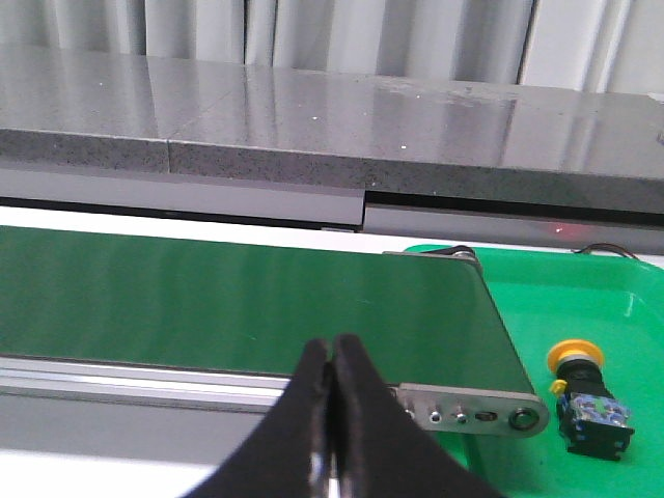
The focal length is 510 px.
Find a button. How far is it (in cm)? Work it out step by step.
Pixel: (584, 392)
Edge pixels: (575, 339), (604, 460)
Size in pixels = sqrt((604 - 575)^2 + (460 - 339)^2) = 124 px
Real size ≈ 8.3 cm
Depth = focal length * real size / size in pixels = 510 * 8.3 / 124 = 34.1 cm
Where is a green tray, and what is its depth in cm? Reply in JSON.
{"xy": [623, 312], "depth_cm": 47.8}
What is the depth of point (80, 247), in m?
0.390
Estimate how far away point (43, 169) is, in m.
0.581
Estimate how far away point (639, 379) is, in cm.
39.5
